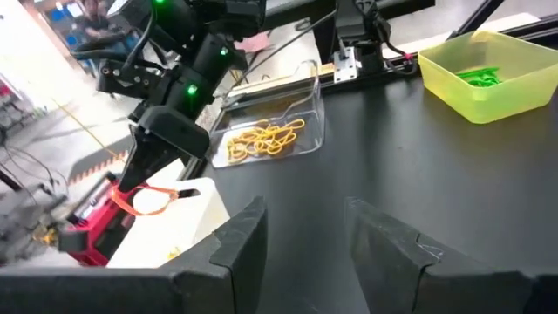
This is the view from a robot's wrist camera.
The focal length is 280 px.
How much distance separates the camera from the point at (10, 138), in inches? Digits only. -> 149.0
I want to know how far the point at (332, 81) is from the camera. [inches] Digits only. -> 25.5
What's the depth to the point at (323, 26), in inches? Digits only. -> 36.1
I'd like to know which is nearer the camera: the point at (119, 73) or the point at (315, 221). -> point at (119, 73)
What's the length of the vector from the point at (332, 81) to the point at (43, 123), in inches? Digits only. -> 198.5
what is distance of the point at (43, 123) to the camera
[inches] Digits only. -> 162.3
